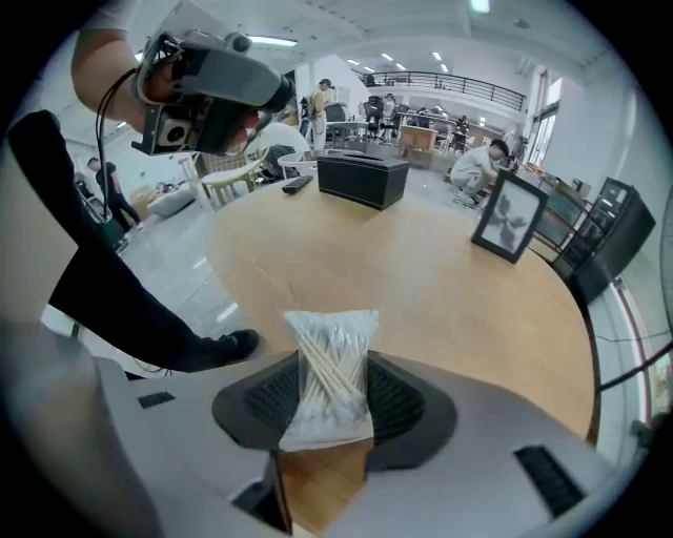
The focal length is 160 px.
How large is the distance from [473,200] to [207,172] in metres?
3.256

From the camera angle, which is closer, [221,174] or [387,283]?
[387,283]

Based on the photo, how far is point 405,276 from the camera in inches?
8.75

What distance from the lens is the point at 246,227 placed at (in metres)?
0.327

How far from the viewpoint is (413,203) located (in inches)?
14.98

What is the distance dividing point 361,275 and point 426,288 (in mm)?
96

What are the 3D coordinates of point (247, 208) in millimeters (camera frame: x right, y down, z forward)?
(-255, -180, 397)

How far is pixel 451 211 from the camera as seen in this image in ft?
1.172

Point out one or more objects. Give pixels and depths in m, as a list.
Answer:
- counter [443, 283]: 0.213 m

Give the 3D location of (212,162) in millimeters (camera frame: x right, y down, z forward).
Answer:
(-1343, -1186, 1238)

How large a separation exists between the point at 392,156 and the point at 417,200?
3717mm

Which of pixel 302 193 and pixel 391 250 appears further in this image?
pixel 302 193

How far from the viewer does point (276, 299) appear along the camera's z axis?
0.200m

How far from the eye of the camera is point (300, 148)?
157.6cm

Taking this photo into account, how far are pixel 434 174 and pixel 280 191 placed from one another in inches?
125.85

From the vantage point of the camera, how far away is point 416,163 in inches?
104.17

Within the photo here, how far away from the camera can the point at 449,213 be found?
0.350 metres

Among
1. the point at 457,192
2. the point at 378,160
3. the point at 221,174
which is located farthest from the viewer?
the point at 457,192
